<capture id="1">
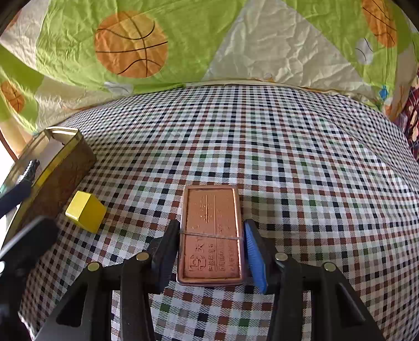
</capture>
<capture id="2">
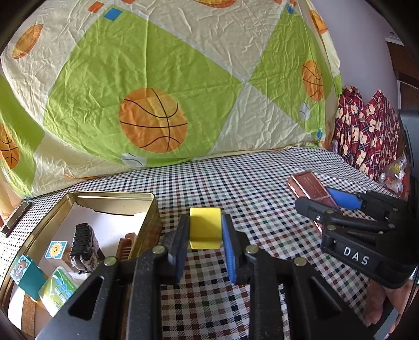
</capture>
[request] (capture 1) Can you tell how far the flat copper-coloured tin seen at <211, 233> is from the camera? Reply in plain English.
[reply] The distance from the camera to the flat copper-coloured tin seen at <211, 233> is 4.2 inches.
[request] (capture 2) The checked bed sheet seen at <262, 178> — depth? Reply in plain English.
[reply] The camera is separated from the checked bed sheet seen at <262, 178> by 13.4 inches.
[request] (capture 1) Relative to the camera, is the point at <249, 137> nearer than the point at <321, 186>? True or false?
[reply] False
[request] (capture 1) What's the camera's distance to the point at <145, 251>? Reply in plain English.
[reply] The camera sees the point at <145, 251> at a depth of 3.1 inches.
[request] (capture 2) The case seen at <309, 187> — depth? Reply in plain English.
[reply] Looking through the camera, the case seen at <309, 187> is about 5.9 inches away.
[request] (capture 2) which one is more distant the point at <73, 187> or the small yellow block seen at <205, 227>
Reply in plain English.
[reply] Depth comparison of the point at <73, 187> and the small yellow block seen at <205, 227>: the farther is the point at <73, 187>.
